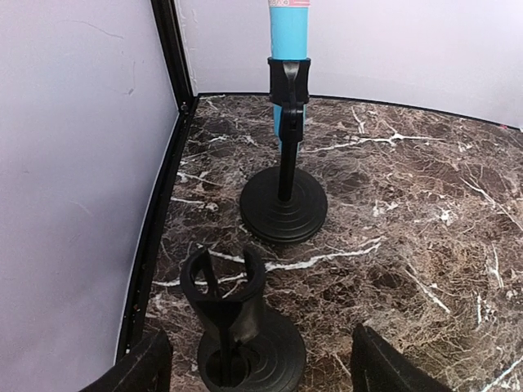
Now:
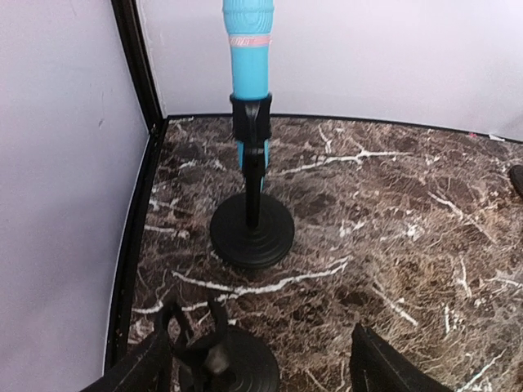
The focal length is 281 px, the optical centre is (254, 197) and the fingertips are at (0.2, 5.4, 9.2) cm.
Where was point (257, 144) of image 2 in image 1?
[296, 105]
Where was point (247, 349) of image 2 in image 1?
[273, 327]
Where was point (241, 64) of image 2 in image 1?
[280, 25]
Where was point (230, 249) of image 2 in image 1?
[260, 222]
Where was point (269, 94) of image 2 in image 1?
[307, 58]
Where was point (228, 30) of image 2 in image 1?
out of view
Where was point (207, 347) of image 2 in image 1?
[241, 300]
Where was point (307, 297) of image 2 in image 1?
[339, 276]
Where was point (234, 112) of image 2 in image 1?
[271, 73]
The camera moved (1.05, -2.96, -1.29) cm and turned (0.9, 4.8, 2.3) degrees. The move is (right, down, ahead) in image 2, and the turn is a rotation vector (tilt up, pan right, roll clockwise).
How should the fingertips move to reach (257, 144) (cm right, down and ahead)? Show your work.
Same point in image 1: (296, 105)
Lens distortion: too large to triangulate
Estimated depth ≈ 25.1 cm
Right of the camera = (x - centre x) · depth / focal length = (257 - 254) · 25.1 / 281 = 0.3 cm
Down from the camera = (y - centre y) · depth / focal length = (144 - 197) · 25.1 / 281 = -4.7 cm
Offset = (right, down, depth) - fingertips = (0.3, -4.7, 25.1) - (0.2, 5.4, 9.2) = (0.1, -10.1, 15.9) cm
Would closing now pinch that exact spot? no
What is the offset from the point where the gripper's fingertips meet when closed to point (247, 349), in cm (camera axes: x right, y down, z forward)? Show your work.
Same point in image 1: (273, 327)
Lens distortion: too large to triangulate
Estimated depth ≈ 27.6 cm
Right of the camera ≈ -0.8 cm
Down from the camera ≈ 16.6 cm
Offset = (right, down, depth) - fingertips = (-0.8, 16.6, 27.6) - (0.2, 5.4, 9.2) = (-1.0, 11.2, 18.4) cm
Would closing now pinch that exact spot? no
